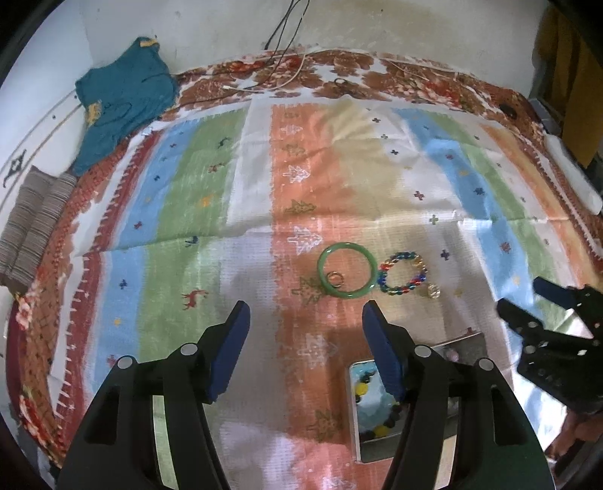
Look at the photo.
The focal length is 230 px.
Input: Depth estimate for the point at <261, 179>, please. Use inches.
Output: 13.8 inches.
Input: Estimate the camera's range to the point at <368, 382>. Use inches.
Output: 8.1 inches.
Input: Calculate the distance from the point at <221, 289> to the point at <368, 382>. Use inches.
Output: 7.6 inches.
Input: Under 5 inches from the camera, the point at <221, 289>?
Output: No.
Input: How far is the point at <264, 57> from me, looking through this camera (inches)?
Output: 24.8 inches.
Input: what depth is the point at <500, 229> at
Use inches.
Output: 11.6 inches.
